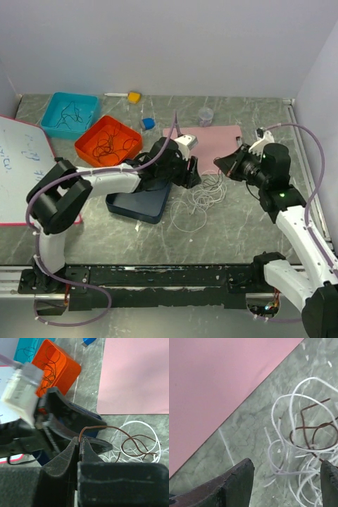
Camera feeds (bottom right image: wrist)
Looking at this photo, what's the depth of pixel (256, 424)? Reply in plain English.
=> Pixel (256, 424) sits 23 cm from the camera.
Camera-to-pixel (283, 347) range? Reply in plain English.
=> Pixel (283, 347) appears at a camera distance of 26 cm.
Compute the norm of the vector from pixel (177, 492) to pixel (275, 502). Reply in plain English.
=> The distance separating pixel (177, 492) and pixel (275, 502) is roughly 9 cm.
